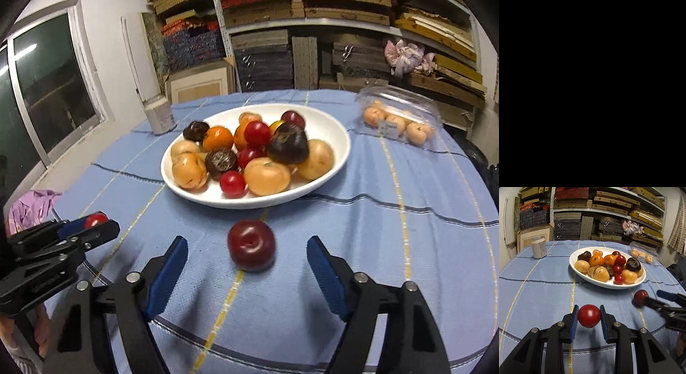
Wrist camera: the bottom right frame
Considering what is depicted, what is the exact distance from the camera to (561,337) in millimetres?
62

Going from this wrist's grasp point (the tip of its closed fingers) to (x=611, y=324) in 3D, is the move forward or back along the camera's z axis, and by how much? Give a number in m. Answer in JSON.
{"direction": "back", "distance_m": 0.049}

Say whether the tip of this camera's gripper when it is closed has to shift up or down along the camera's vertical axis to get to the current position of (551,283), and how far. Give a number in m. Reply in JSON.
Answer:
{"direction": "up", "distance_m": 0.033}

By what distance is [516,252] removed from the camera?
1013 millimetres

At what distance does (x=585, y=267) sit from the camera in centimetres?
23.3

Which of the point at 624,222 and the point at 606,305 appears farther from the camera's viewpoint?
the point at 624,222

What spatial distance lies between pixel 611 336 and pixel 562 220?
139.1 centimetres

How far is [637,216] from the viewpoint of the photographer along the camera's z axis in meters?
0.949

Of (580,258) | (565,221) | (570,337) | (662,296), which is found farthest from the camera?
(565,221)

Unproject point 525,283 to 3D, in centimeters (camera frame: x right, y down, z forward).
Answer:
(-19.7, 0.7, 20.6)

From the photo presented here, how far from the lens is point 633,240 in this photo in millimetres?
1196

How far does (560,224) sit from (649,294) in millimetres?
1349

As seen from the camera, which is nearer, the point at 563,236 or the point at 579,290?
the point at 579,290

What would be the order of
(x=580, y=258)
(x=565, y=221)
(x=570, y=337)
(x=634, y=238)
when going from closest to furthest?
1. (x=570, y=337)
2. (x=580, y=258)
3. (x=565, y=221)
4. (x=634, y=238)

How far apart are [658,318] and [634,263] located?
0.171 m

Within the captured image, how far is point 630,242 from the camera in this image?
49.97 inches

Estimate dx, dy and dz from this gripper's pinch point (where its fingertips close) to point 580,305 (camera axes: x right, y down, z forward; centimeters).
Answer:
(-2.1, 1.1, 5.4)

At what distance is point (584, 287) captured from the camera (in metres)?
0.224

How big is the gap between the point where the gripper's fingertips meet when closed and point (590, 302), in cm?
6.4

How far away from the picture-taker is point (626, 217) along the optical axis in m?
1.026

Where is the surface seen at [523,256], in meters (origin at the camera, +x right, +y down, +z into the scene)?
(-0.342, -0.124, 0.329)

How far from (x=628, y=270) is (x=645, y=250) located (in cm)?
29.8

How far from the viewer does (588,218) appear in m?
1.048

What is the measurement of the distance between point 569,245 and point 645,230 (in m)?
1.331

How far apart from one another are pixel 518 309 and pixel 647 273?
461 millimetres

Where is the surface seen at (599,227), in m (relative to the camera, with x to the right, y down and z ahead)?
(0.114, -0.787, 1.133)

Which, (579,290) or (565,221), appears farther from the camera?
(565,221)
